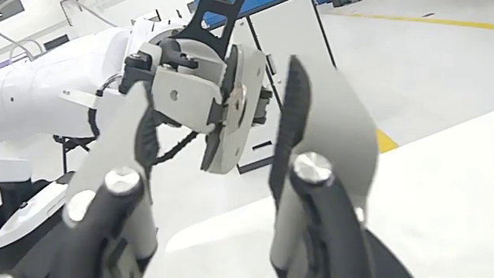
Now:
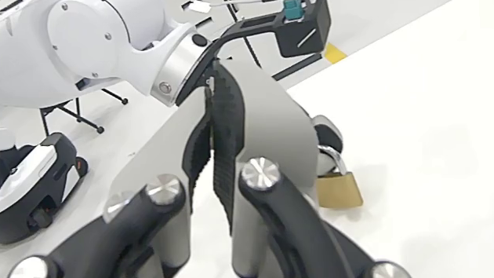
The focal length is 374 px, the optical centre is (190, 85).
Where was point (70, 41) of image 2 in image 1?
moved
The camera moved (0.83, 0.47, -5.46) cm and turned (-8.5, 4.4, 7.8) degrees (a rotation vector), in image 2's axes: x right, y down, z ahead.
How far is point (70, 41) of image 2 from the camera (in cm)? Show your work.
Match in image 1: it moved, so can't triangulate
Estimated depth ≈ 33.3 cm
